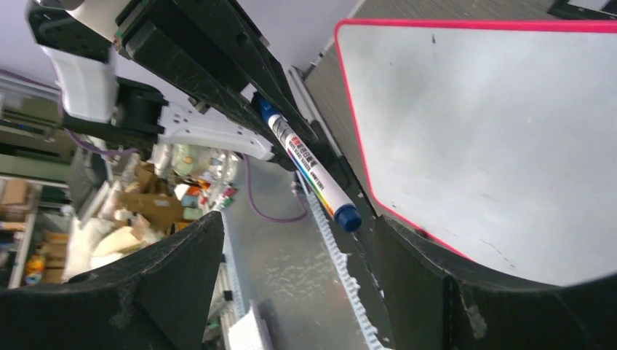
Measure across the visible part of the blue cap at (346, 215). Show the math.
Actual size ≈ 1.2 cm
Edges: (339, 208), (358, 227)
Size in pixels = √((358 - 339)² + (227 - 208)²) = 27 px
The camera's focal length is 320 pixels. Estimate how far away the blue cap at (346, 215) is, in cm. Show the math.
Distance from the camera = focal length · actual size / size in pixels = 320 · 1.2 / 27 = 14.2 cm
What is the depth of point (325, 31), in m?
0.802
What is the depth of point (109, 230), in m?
3.029
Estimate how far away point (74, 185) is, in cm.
84.3
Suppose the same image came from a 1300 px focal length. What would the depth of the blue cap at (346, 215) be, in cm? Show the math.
Distance from the camera = focal length · actual size / size in pixels = 1300 · 1.2 / 27 = 57.8 cm
